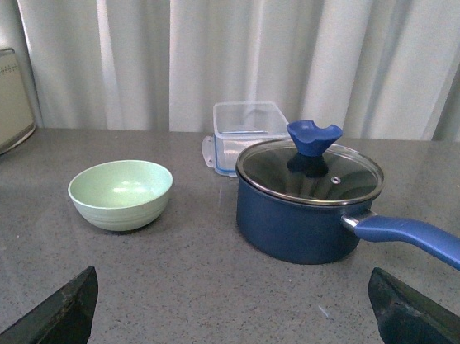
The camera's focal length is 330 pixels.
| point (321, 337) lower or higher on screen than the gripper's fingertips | Lower. |
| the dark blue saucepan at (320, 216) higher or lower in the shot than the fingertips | Higher. |
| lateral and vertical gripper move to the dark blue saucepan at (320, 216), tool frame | 11.6 cm right, 11.4 cm down. |
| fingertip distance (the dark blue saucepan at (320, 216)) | 26.7 cm. |
